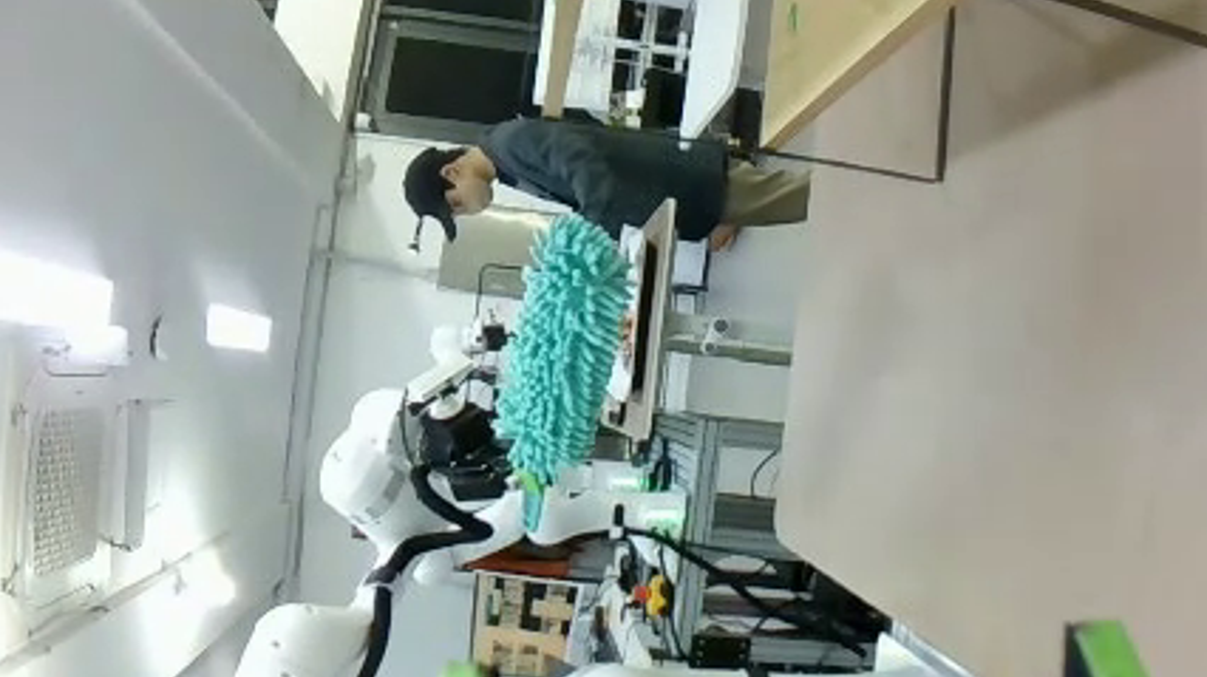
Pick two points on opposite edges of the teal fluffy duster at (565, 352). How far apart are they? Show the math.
True span ≈ 9.1 cm
Edge pixels: (515, 340), (614, 365)
Apparent span = √((614 - 515)² + (365 - 340)²) = 102 px
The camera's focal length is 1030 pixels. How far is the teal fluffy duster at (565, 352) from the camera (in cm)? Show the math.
Depth = focal length · true span / apparent span = 1030 · 9.1 / 102 = 91.9 cm
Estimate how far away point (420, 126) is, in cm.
590.8
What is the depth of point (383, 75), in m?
5.825
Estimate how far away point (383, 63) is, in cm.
583.1
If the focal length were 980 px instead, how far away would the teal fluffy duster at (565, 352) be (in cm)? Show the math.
Depth = focal length · true span / apparent span = 980 · 9.1 / 102 = 87.4 cm
